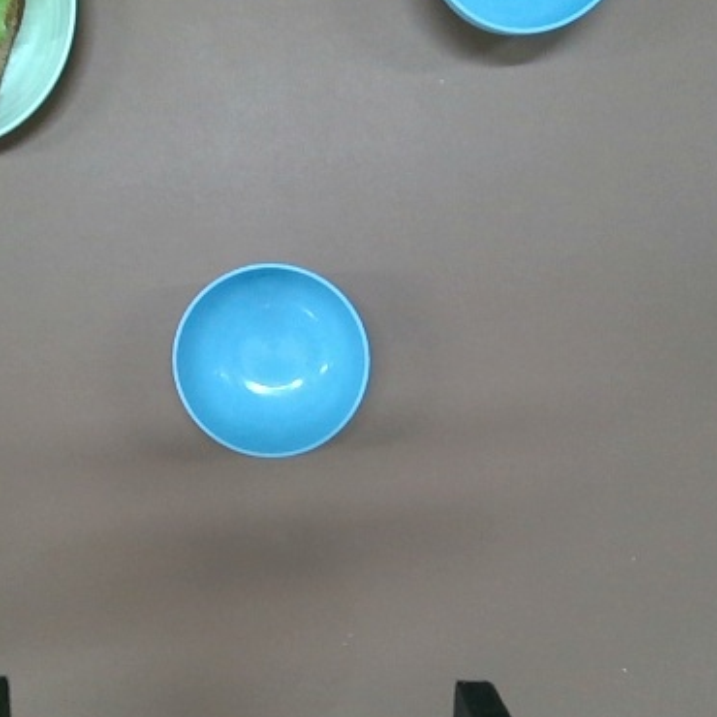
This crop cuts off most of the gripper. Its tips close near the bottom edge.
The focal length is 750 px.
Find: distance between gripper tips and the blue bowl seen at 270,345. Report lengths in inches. 15.7 inches
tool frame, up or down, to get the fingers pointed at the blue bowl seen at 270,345 up
